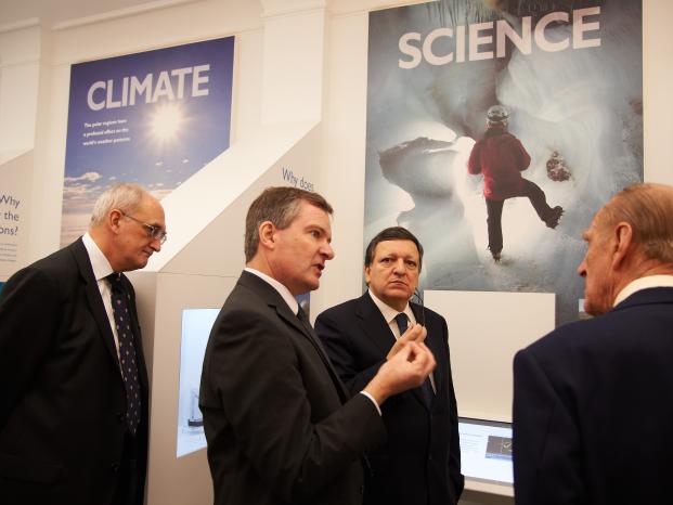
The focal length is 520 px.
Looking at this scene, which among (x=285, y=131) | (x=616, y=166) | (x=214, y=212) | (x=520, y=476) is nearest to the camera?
(x=520, y=476)

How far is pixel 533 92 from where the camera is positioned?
3.33 metres

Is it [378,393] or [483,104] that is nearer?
[378,393]

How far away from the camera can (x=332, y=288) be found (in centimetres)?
375

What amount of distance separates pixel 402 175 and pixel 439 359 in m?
1.82

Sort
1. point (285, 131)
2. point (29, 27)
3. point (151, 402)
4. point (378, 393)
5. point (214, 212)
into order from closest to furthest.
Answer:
1. point (378, 393)
2. point (151, 402)
3. point (214, 212)
4. point (285, 131)
5. point (29, 27)

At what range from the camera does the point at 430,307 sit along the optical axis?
3325mm

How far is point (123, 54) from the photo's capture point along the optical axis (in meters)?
4.76

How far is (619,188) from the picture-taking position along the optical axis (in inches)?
121

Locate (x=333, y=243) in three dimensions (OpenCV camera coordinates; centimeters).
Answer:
(-2, -7, 375)

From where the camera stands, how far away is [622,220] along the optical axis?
106cm

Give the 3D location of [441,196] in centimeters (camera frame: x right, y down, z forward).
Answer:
(71, -38, 350)

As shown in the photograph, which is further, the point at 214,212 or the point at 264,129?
the point at 264,129

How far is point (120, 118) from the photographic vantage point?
15.5 feet

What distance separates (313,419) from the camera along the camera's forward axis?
1.29 m

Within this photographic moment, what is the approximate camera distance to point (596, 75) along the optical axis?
10.5 feet

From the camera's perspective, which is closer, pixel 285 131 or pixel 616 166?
pixel 616 166

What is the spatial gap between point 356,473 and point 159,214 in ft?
4.11

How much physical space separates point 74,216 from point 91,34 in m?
1.74

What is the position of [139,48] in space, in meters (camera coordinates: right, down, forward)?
(-1.77, -1.84, 4.68)

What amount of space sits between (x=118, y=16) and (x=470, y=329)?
13.7 ft

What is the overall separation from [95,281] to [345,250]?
2.13m

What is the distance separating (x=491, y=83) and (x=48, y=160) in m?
4.20
